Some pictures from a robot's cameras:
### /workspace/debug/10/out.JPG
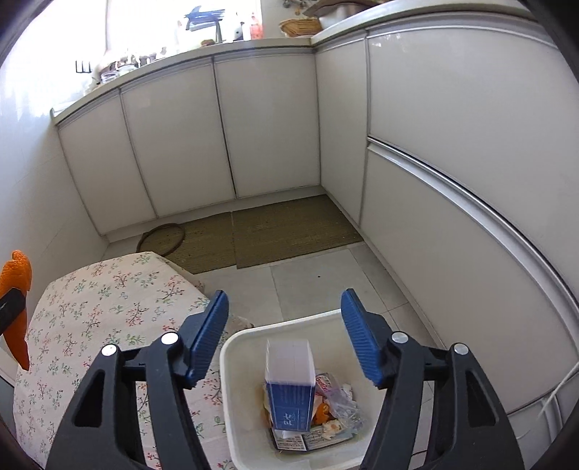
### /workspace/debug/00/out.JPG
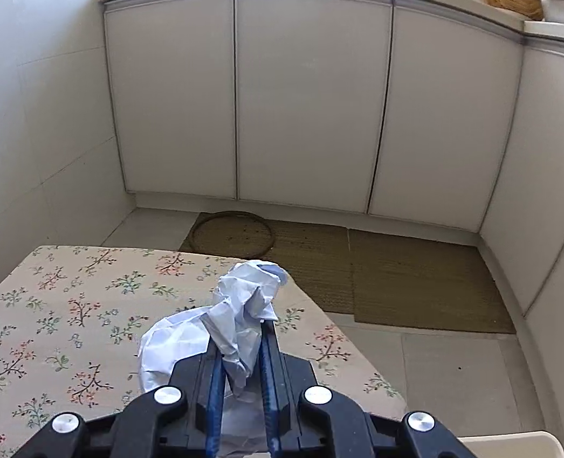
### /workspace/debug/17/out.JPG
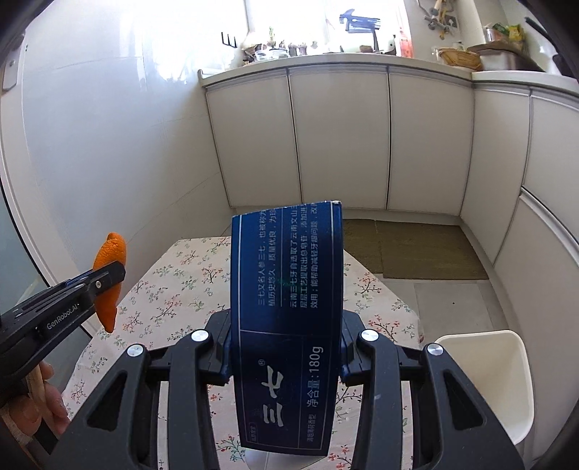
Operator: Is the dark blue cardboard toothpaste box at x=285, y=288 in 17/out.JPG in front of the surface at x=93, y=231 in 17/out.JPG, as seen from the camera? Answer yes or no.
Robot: yes
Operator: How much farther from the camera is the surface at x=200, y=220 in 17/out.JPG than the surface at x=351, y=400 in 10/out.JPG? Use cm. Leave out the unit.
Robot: 59.9
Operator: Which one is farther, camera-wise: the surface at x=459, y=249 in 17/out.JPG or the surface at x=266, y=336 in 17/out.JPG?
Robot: surface at x=459, y=249 in 17/out.JPG
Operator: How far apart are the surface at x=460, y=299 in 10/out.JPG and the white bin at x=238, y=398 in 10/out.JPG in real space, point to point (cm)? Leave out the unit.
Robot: 43.2
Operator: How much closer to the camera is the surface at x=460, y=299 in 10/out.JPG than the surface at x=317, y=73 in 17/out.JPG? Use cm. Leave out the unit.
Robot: 36.2
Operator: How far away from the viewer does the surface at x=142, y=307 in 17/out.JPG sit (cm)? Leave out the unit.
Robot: 40.0
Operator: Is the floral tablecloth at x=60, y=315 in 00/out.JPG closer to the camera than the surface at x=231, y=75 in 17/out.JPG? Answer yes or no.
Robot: yes
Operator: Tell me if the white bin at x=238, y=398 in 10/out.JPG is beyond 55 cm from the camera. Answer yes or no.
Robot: no
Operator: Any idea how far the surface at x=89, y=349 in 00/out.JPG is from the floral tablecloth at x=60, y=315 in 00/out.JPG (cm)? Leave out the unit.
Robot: 8.2
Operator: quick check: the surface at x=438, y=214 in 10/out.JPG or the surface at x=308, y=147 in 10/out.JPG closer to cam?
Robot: surface at x=438, y=214 in 10/out.JPG
